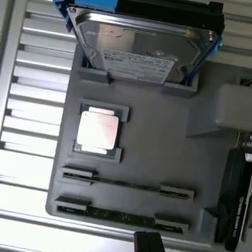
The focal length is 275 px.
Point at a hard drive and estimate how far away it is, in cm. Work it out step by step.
Position in the image: (143, 46)
Opposite edges: (65, 18), (216, 51)
Span in pixels = √((216 - 65)² + (51 - 18)²) = 155 px
Physical span ≈ 10.8 cm
Depth = focal length × physical span / span in pixels = 275 × 10.8 / 155 = 19.2 cm
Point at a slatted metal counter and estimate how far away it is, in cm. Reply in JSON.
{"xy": [29, 197], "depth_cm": 32.4}
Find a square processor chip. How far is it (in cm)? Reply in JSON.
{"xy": [97, 130], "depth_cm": 30.3}
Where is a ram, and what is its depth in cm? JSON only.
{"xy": [113, 214], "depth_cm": 30.2}
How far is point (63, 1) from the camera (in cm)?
16.7
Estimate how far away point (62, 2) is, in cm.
16.9
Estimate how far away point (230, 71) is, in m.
0.325
